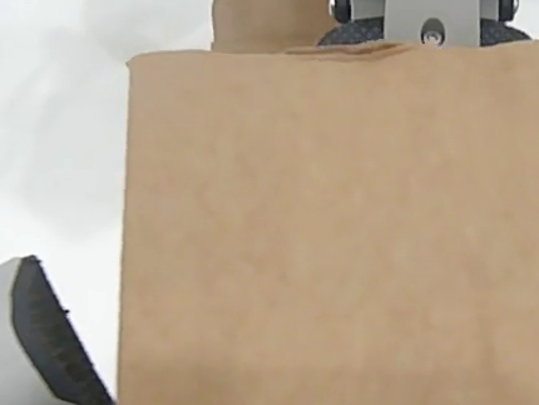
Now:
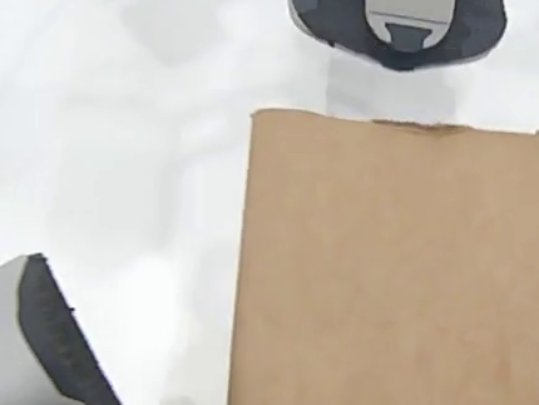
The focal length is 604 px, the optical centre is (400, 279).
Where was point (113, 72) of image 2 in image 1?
[113, 29]
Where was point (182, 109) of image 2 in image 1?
hidden
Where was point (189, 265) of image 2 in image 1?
hidden
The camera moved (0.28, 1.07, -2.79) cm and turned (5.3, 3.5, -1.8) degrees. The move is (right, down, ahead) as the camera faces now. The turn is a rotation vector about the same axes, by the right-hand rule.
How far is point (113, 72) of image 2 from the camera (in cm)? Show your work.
Match in image 1: (113, 29)
Lens distortion: too large to triangulate
Estimated depth ≈ 24.7 cm
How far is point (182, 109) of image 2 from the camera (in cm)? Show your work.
Match in image 1: hidden, so can't triangulate
Estimated depth ≈ 24.2 cm
